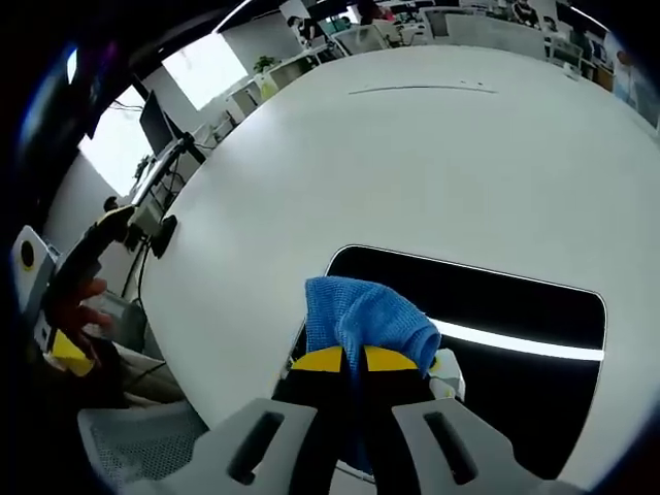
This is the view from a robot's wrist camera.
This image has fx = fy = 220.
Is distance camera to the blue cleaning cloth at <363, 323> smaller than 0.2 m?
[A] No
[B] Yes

B

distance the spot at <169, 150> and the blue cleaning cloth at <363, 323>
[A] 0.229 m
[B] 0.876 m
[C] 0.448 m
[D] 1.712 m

B

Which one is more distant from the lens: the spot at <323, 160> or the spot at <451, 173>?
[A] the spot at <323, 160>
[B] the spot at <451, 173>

A

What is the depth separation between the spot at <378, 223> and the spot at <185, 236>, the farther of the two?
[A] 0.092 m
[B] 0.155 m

B

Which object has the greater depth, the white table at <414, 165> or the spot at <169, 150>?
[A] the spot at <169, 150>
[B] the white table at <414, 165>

A

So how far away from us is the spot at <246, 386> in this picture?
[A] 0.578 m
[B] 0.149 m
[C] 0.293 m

B

